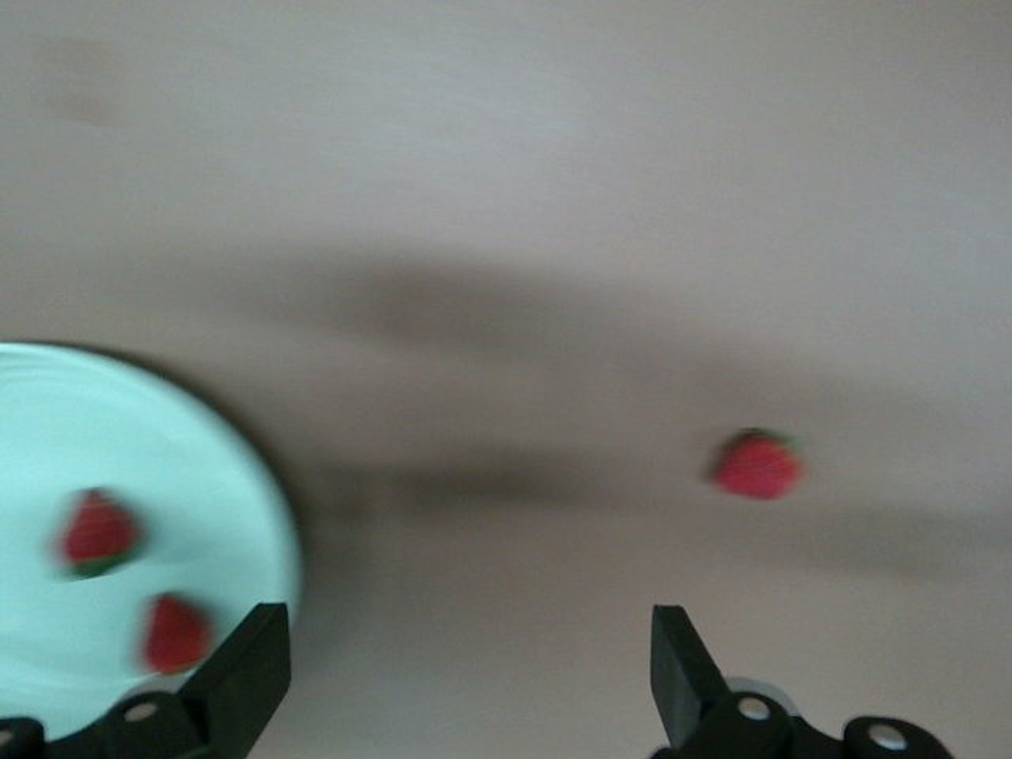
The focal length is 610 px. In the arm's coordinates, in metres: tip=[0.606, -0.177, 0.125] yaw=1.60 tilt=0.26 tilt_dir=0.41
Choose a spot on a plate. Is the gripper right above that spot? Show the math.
Plate: pixel (89, 419)
Spot straight below the gripper: (460, 433)
Gap right in the image ≈ -0.158 m
Gap up in the image ≈ 0.018 m
Image right, in the arm's axes = (cos(yaw), sin(yaw)) = (cos(1.60), sin(1.60)) = (-0.029, 1.000)
Image up, in the arm's axes = (-sin(yaw), cos(yaw)) = (-1.000, -0.029)
Move = gap right × image right + gap up × image up = -0.158 × (-0.029, 1.000) + 0.018 × (-1.000, -0.029) = (-0.013, -0.159) m
Goal = tip + move = (0.606, -0.177) + (-0.013, -0.159) = (0.593, -0.336) m
Length of the move = √((-0.013)² + (-0.159)²) = 0.160 m
Lined up (within 0.02 m)? 0.160 ≥ 0.02, so no
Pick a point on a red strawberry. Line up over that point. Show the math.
Red strawberry: pixel (177, 641)
Spot straight below the gripper: (460, 433)
Gap right in the image ≈ -0.132 m
Gap up in the image ≈ -0.082 m
Image right, in the arm's axes = (cos(yaw), sin(yaw)) = (cos(1.60), sin(1.60)) = (-0.029, 1.000)
Image up, in the arm's axes = (-sin(yaw), cos(yaw)) = (-1.000, -0.029)
Move = gap right × image right + gap up × image up = -0.132 × (-0.029, 1.000) + (-0.082) × (-1.000, -0.029) = (0.086, -0.130) m
Goal = tip + move = (0.606, -0.177) + (0.086, -0.130) = (0.692, -0.307) m
Length of the move = √(0.086² + (-0.130)²) = 0.156 m
Lined up before moving (within 0.02 m)? 0.156 ≥ 0.02, so no
